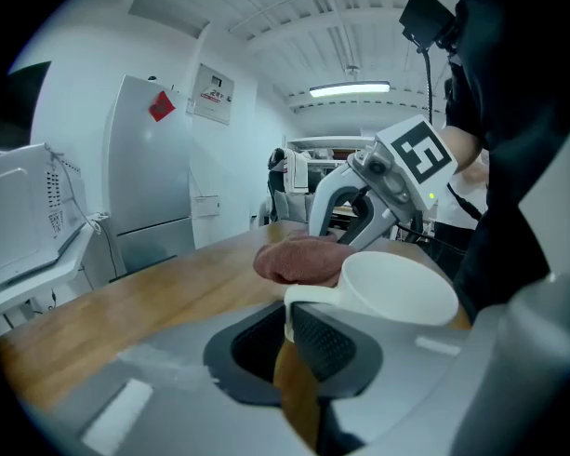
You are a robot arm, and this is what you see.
- what is distance between the handle at pixel (x=295, y=295) and the spot at pixel (x=387, y=122)
A) 1878.8 centimeters B) 1072.8 centimeters C) 349.8 centimeters D) 612.6 centimeters
- C
- what is distance between the spot at pixel (x=231, y=129) and the spot at pixel (x=388, y=176)
A) 107.7 centimeters B) 174.5 centimeters
- B
- what is distance between the spot at pixel (x=338, y=257) and the spot at pixel (x=310, y=119)
A) 177.7 centimeters B) 126.9 centimeters C) 248.9 centimeters D) 348.6 centimeters
- D
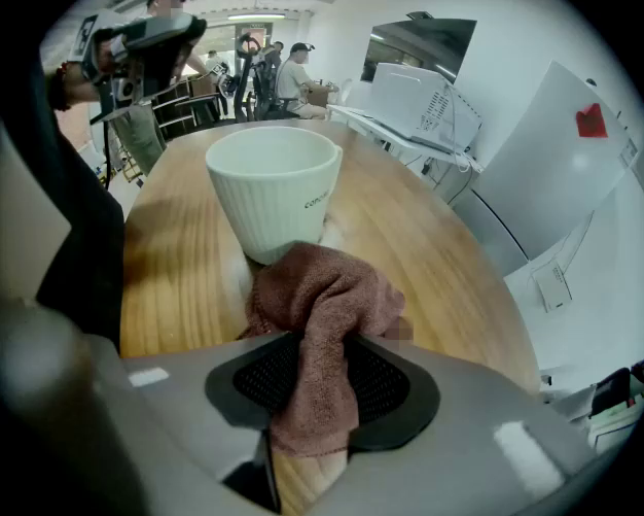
- what is distance between the spot at pixel (x=259, y=251) and the spot at pixel (x=252, y=165)
A) 7.6 centimeters B) 3.8 centimeters
- A
- what is distance between the spot at pixel (x=363, y=259) and the spot at pixel (x=204, y=159)
A) 34.6 centimeters B) 154.8 centimeters C) 73.2 centimeters D) 327.3 centimeters
- A
- what is distance between the spot at pixel (x=399, y=165) and the spot at pixel (x=338, y=180)
A) 5.5 centimeters B) 10.9 centimeters C) 2.7 centimeters D) 21.8 centimeters
- D
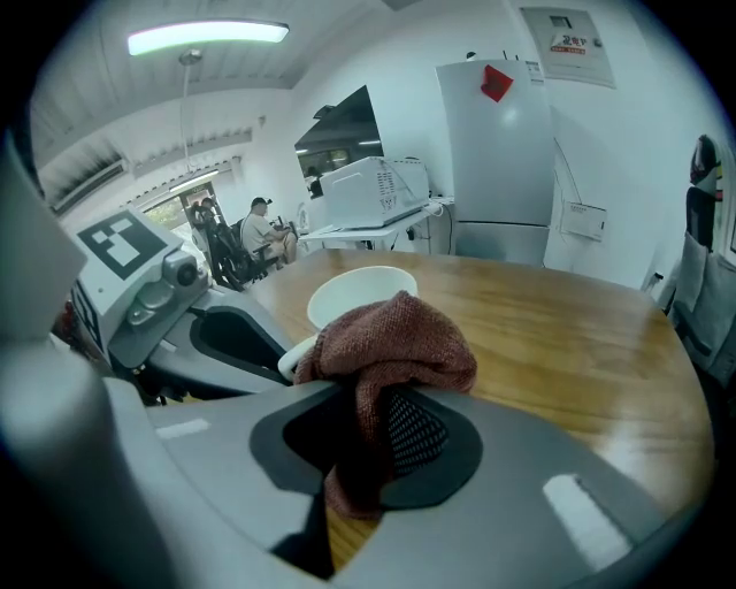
- what is distance between the spot at pixel (x=270, y=326) and the mug at pixel (x=358, y=293)
A) 8.3 centimeters B) 16.9 centimeters
- A
- what is distance between the spot at pixel (x=338, y=224) and the spot at pixel (x=496, y=194)
A) 50.1 centimeters B) 79.2 centimeters
- B
- what is distance between the spot at pixel (x=504, y=177) and the reddish-brown cloth at pixel (x=391, y=341)
A) 176.0 centimeters B) 99.8 centimeters C) 56.6 centimeters
- B
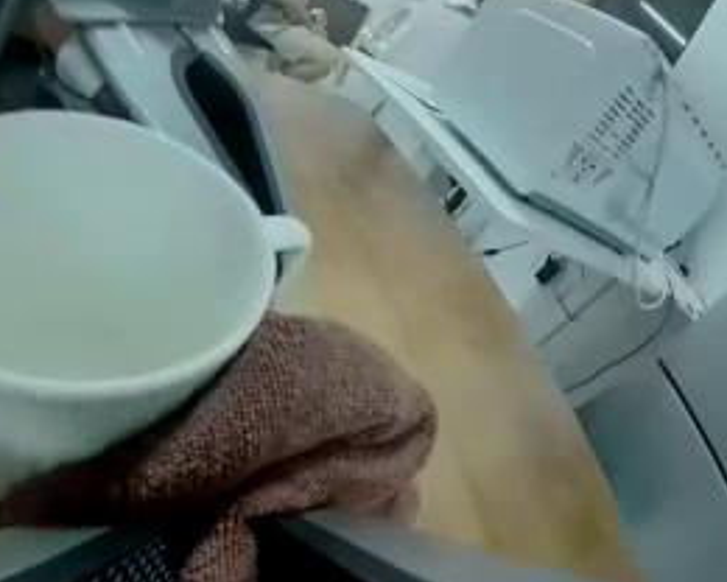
- what is distance between the spot at pixel (x=566, y=9) and the reddish-brown cloth at pixel (x=244, y=454)
A) 135.3 centimeters B) 65.2 centimeters
- B
- what is distance between the spot at pixel (x=524, y=15) and the spot at pixel (x=135, y=68)
A) 19.2 centimeters B) 63.0 centimeters C) 28.5 centimeters D) 42.4 centimeters
- B
- what is distance between the spot at pixel (x=135, y=443) and the spot at pixel (x=88, y=37)
A) 5.3 centimeters B) 25.1 centimeters C) 11.6 centimeters
- C
